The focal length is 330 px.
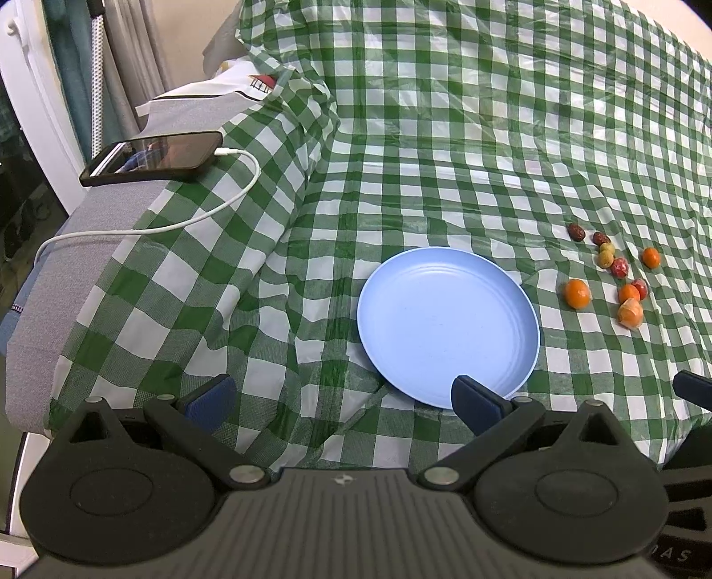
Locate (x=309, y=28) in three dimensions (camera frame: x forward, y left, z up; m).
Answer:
(0.463, 0.068, 0.499)

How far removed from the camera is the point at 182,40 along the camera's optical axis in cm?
64.4

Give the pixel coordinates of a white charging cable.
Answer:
[187, 223]

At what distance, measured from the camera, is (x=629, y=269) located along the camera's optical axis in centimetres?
38.7

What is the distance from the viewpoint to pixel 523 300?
0.341 meters

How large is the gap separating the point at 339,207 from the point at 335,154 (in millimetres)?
157

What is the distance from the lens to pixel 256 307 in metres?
0.305

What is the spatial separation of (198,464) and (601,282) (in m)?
0.516

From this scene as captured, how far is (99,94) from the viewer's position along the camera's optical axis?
42.3 cm

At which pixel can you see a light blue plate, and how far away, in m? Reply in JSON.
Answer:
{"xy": [450, 365], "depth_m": 0.319}

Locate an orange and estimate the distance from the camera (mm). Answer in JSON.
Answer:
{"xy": [577, 294], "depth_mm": 344}

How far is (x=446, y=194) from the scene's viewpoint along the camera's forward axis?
1.601 feet

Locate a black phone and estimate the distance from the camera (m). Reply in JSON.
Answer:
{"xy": [154, 157], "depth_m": 0.276}

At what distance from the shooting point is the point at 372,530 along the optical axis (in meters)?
0.045

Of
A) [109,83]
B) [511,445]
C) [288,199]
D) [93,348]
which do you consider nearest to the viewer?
[511,445]

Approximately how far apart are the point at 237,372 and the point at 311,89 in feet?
1.405

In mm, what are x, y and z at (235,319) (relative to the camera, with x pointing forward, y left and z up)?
(276, 96, -20)

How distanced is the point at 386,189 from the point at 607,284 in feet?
1.235

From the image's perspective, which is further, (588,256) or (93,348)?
(588,256)

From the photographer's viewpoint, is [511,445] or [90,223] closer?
[511,445]

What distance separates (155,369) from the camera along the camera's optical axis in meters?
0.190
